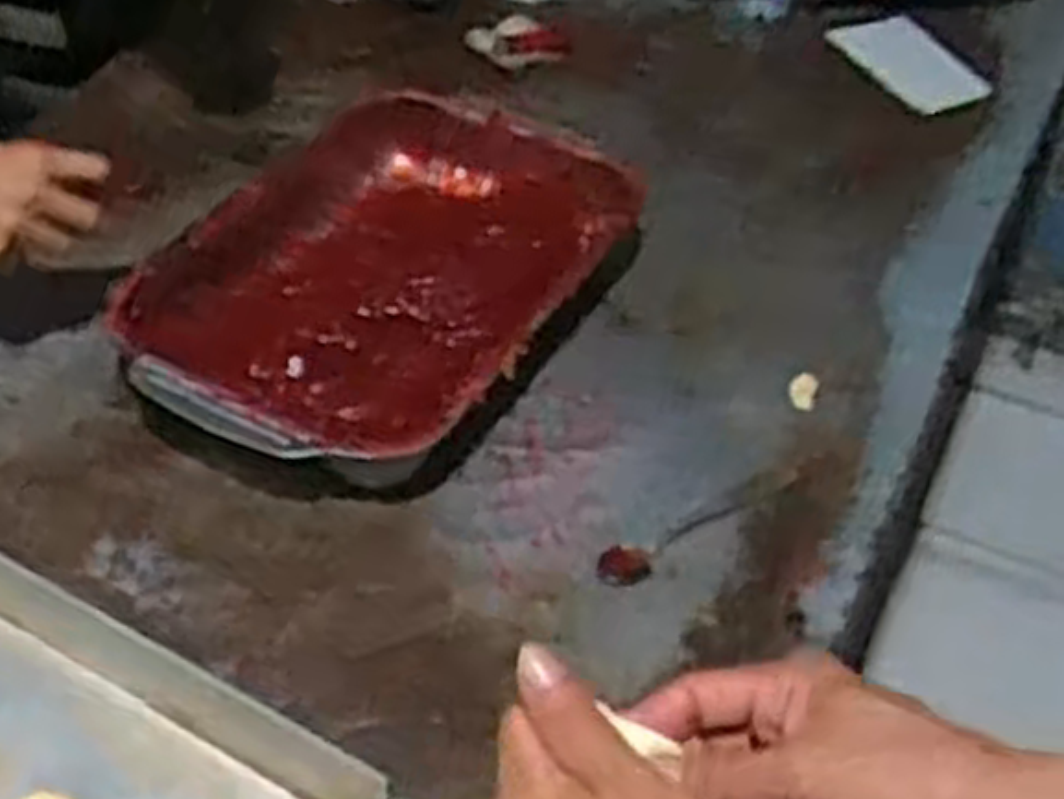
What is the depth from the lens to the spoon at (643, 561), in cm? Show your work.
Edge pixels: (596, 575), (799, 476)
Real span parallel to the image plane ≈ 14.9 cm
Apparent span = √((799 - 596)² + (575 - 476)²) = 226 px
Focal length ≈ 1460 px
Depth = focal length × real span / apparent span = 1460 × 14.9 / 226 = 96.3 cm
